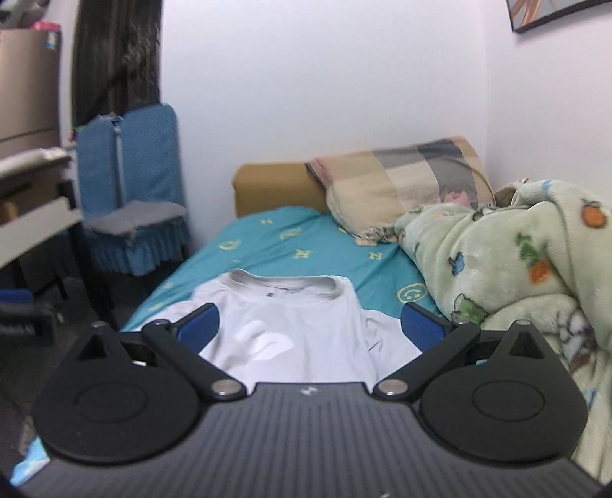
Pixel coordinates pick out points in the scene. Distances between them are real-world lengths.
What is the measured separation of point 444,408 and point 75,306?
5.888ft

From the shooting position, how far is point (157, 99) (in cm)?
124.2

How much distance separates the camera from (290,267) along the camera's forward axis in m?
0.717

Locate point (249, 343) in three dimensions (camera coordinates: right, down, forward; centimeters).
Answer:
(-9.9, 17.3, 42.7)

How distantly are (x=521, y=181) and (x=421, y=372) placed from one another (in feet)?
3.273

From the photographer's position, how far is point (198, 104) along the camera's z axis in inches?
46.84

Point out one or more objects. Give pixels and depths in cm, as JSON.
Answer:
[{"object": "green fleece blanket", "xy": [516, 268], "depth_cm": 36.0}]

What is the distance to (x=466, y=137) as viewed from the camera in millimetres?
1090

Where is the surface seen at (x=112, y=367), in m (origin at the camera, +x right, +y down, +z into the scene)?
(-0.050, 0.033, 0.053)

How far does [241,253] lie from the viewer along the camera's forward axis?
2.586 ft

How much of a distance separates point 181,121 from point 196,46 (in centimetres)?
39.1

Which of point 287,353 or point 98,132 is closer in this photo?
point 287,353

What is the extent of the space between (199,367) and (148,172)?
1.491 metres

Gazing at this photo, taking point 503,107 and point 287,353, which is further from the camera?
point 503,107

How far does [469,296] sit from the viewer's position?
0.414m

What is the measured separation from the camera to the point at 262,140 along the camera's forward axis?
47.79 inches

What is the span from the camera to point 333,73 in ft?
3.527

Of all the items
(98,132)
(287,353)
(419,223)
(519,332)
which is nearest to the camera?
(519,332)
